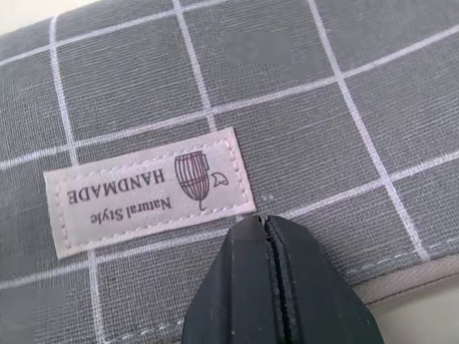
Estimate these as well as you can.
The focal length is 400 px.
the white label actual length: 0.053m
the white label depth estimate: 0.104m
